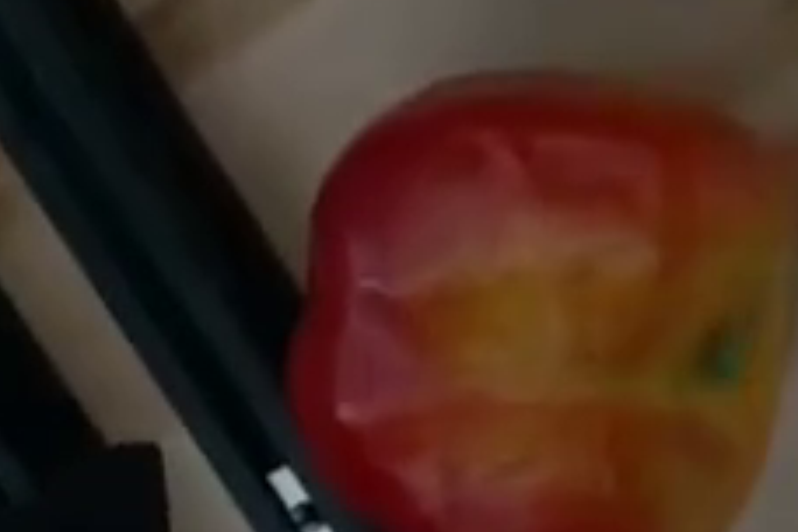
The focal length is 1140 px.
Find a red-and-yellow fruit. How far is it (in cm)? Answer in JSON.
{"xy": [544, 327], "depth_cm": 12.5}
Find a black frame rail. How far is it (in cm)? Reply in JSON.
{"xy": [89, 180], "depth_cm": 18.0}
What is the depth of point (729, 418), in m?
0.133
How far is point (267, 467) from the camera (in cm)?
18.5
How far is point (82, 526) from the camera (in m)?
0.086
